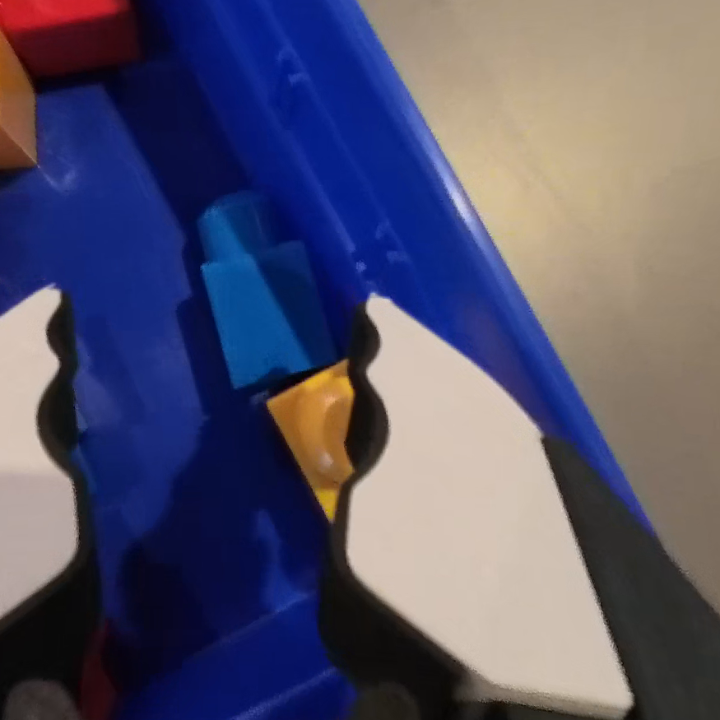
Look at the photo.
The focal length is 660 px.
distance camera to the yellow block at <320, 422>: 6.7 inches
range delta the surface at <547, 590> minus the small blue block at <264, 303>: -4.4 inches
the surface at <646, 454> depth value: 9.6 inches
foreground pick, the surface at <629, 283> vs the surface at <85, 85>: the surface at <85, 85>
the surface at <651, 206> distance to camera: 9.8 inches
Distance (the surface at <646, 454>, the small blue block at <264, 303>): 5.5 inches
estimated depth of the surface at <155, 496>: 8.3 inches
